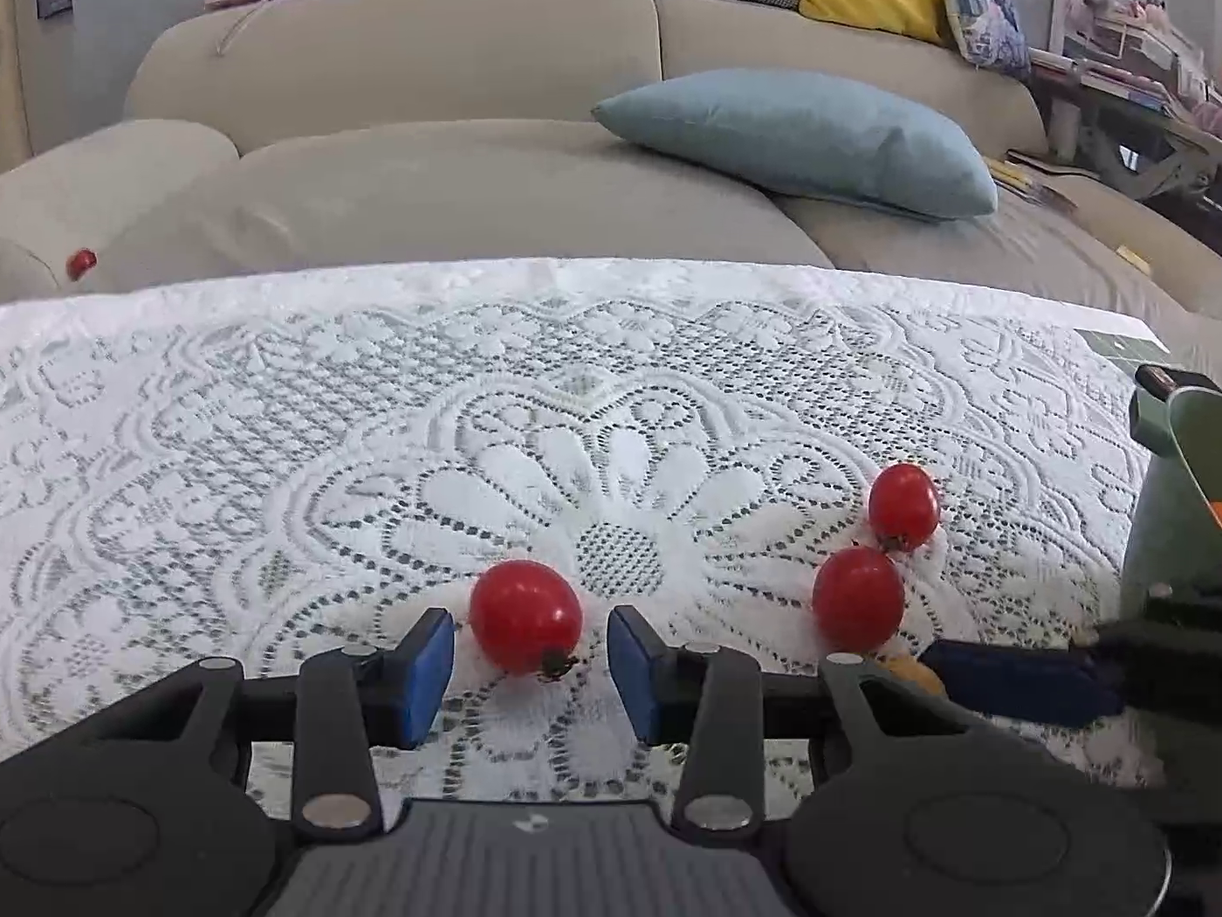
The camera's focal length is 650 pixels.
For the longest reach from an image edge to the blue cushion near 798,138, should the arm enter from the left or right edge?
left
If both were equally far from the lens, would the red cherry tomato near 527,616 block less of the view behind it than the blue cushion near 798,138?
yes
If someone claimed the blue cushion near 798,138 is larger than the red cherry tomato near 527,616, would they be in error?
no
